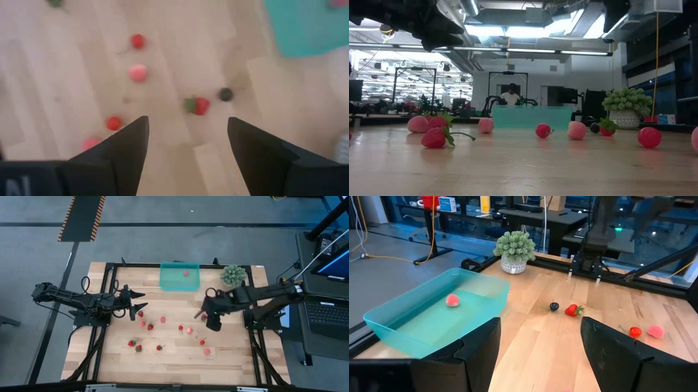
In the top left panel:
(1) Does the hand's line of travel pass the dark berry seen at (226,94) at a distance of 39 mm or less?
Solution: no
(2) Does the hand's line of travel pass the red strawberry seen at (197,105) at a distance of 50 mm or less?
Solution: no
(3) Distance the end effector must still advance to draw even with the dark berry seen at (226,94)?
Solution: roughly 19.7 cm
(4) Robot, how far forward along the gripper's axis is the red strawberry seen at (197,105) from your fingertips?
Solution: roughly 18.3 cm
